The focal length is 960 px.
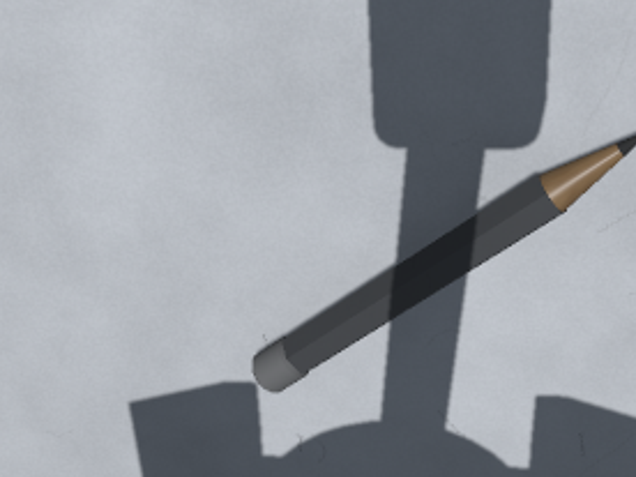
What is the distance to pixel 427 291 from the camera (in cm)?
19.8

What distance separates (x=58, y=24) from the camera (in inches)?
7.53

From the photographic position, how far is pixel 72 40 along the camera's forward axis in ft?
0.63

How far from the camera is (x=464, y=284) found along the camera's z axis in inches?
8.14

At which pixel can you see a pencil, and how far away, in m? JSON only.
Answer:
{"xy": [434, 268], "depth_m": 0.195}

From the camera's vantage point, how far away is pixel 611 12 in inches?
6.80

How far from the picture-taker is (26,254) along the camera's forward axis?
0.22 m

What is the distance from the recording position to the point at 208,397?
0.766 ft
